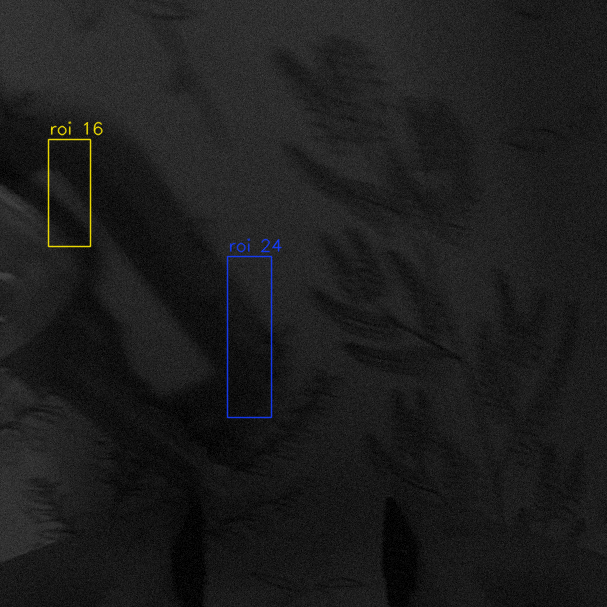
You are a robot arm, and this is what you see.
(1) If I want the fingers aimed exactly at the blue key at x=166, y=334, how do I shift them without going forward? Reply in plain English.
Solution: That's 17 mm to the left and 34 mm up.
